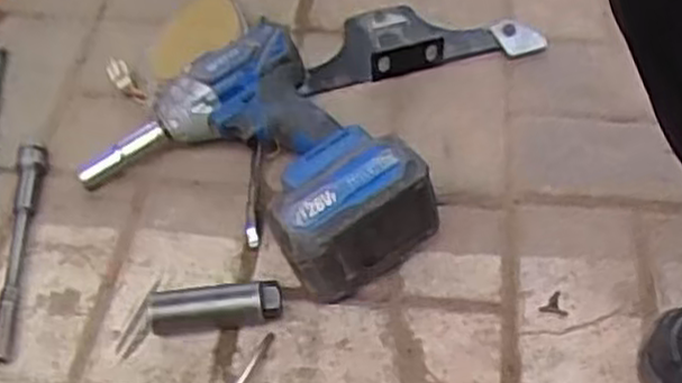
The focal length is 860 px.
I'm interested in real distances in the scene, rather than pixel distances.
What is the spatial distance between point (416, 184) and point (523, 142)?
0.537 feet

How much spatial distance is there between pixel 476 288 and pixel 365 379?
10.9cm

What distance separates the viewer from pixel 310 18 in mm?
780

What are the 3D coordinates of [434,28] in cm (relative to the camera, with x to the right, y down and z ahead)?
(8.5, -14.9, 78.2)

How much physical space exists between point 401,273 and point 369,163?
3.72 inches

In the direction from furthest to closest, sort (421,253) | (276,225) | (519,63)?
1. (519,63)
2. (421,253)
3. (276,225)

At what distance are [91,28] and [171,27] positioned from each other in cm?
7.1

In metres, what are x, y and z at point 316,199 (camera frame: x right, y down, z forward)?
(-0.017, 0.005, 0.577)

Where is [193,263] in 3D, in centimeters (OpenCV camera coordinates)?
(-11.0, 5.4, 64.5)

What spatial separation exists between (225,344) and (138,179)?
6.73 inches

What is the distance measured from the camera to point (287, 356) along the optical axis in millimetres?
592

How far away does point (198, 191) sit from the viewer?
69.6 cm

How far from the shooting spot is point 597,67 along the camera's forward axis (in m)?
0.75

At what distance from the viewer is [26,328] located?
61.5 centimetres

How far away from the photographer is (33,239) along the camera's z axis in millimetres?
664

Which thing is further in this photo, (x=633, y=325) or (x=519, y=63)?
(x=519, y=63)

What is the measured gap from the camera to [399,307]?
2.018 feet

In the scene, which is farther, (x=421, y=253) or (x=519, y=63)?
(x=519, y=63)

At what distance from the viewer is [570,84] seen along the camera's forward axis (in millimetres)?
744

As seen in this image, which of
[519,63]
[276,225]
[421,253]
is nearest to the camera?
[276,225]

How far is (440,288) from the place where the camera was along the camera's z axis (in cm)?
62.2

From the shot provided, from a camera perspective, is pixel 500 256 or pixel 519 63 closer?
pixel 500 256

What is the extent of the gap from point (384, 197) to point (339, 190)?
0.101 ft
